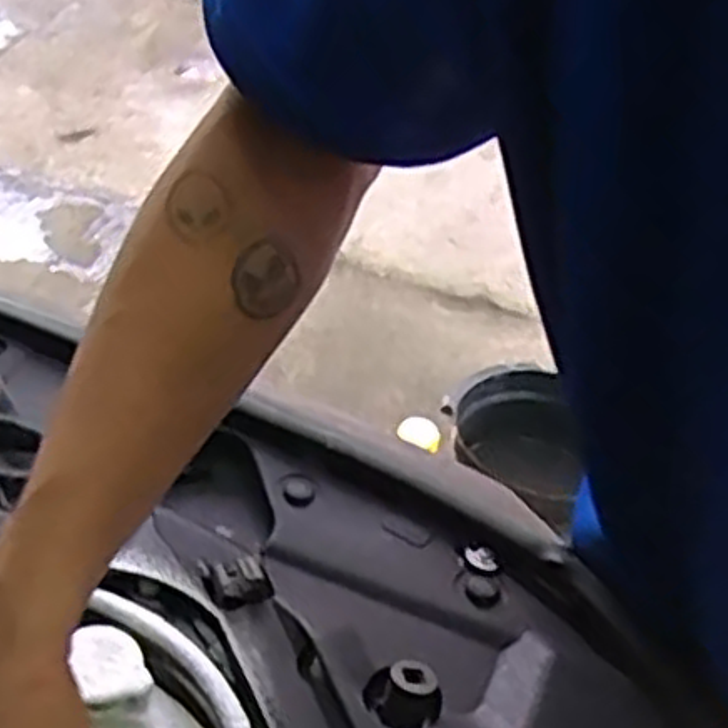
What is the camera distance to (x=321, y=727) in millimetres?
496

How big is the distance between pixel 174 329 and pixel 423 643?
0.246 m

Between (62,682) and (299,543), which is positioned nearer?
(62,682)

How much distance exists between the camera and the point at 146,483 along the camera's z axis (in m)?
0.399

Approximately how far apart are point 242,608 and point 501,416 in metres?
1.154

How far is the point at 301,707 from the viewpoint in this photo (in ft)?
1.651

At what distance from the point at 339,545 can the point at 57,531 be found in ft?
0.811

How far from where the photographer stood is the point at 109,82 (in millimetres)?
2761

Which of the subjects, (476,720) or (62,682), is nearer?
(62,682)

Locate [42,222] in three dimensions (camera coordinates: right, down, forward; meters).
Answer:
(-0.723, -0.318, 2.206)

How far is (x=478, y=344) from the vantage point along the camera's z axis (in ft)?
6.657

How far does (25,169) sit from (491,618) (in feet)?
6.952

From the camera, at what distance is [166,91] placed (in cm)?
267.3

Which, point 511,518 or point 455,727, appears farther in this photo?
point 511,518

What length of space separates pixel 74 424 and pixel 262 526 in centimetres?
25.8

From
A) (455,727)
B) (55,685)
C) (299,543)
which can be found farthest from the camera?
(299,543)

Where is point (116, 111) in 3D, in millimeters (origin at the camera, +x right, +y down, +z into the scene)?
(-659, -669, 2638)

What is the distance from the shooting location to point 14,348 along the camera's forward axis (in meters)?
0.688

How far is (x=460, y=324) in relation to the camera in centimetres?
205.6

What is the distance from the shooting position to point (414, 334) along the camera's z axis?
2.024 m

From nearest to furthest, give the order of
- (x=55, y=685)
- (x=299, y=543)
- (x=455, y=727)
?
1. (x=55, y=685)
2. (x=455, y=727)
3. (x=299, y=543)

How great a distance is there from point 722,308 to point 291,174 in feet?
0.564

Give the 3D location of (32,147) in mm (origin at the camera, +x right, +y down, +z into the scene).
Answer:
(-834, -545, 2469)
